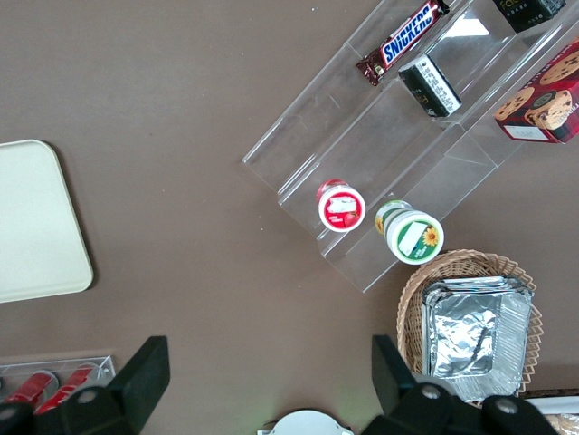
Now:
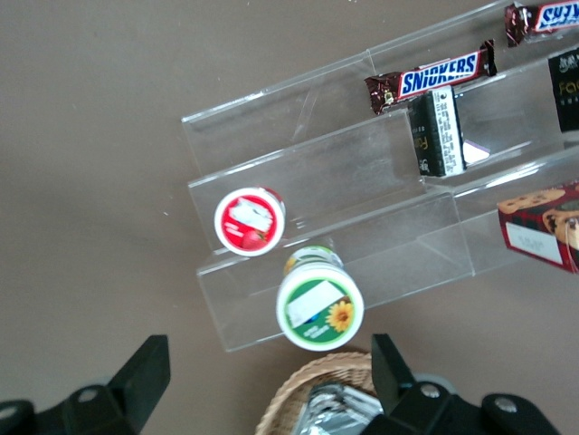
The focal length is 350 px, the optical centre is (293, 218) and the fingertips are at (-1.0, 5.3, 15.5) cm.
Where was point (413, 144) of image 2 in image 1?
[416, 100]
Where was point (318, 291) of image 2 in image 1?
[412, 230]
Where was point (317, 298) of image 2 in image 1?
[413, 234]
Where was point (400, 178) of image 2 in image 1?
[416, 125]
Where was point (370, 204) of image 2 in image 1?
[406, 154]
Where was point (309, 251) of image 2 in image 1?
[387, 208]
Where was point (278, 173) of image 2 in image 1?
[333, 165]
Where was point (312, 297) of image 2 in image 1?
[410, 234]
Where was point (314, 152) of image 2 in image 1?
[350, 139]
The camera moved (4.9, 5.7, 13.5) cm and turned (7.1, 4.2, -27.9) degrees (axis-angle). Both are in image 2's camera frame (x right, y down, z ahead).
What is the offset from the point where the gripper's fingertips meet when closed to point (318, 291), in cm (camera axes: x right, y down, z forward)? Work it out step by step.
In image 1: (412, 230)
Lens distortion: small
With the camera's turn undone = (412, 230) rotated by (-7.1, -4.2, 27.9) degrees = (357, 320)
Parallax in x = 357 − 318 = 39 px
Pixels from centre = 357 − 293 = 64 px
Depth = (focal length × move right − pixels from centre × move ahead) / parallax = (350 × 4.9 − 64 × 13.5) / 39 = (1715 − 864) / 39 = 851 / 39 = 21.8 cm
Right of the camera = (x − centre x) × depth / focal length = (318 − 293) × 21.8 / 350 = 1.6 cm
Down from the camera = (y − centre y) × depth / focal length = (291 − 218) × 21.8 / 350 = 4.5 cm
Offset = (right, down, depth) − fingertips = (1.6, 4.5, 21.8) − (-1.0, 5.3, 15.5) = (2.6, -0.8, 6.3) cm
If I closed now, would that point be between the fingertips? no
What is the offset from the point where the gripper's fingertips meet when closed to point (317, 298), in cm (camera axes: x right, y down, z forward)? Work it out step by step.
In image 1: (413, 234)
Lens distortion: small
With the camera's turn undone = (413, 234) rotated by (-7.1, -4.2, 27.9) degrees = (357, 324)
Parallax in x = 357 − 317 = 40 px
Pixels from centre = 357 − 293 = 64 px
Depth = (focal length × move right − pixels from centre × move ahead) / parallax = (350 × 4.9 − 64 × 13.5) / 40 = (1715 − 864) / 40 = 851 / 40 = 21.3 cm
Right of the camera = (x − centre x) × depth / focal length = (317 − 293) × 21.3 / 350 = 1.5 cm
Down from the camera = (y − centre y) × depth / focal length = (298 − 218) × 21.3 / 350 = 4.9 cm
Offset = (right, down, depth) − fingertips = (1.5, 4.9, 21.3) − (-1.0, 5.3, 15.5) = (2.5, -0.4, 5.8) cm
If I closed now, would that point be between the fingertips? no
